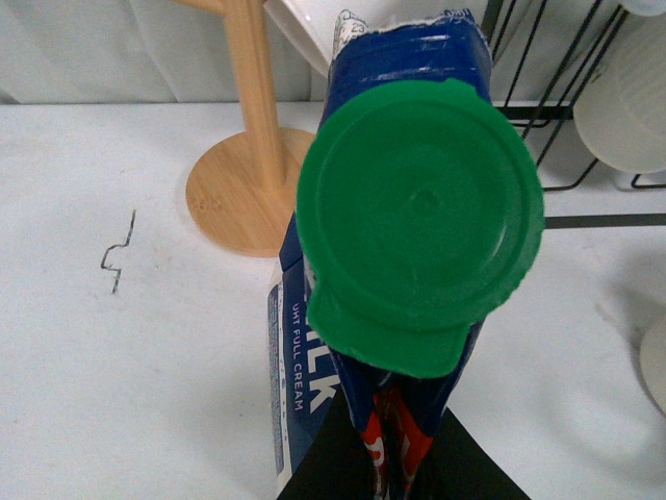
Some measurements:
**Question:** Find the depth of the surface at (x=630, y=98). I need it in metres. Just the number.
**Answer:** 0.219

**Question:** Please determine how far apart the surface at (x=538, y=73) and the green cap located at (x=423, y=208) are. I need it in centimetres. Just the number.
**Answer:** 34.6

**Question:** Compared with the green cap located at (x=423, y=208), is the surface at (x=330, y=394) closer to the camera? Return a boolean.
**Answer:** False

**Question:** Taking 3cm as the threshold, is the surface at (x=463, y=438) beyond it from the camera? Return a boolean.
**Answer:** True

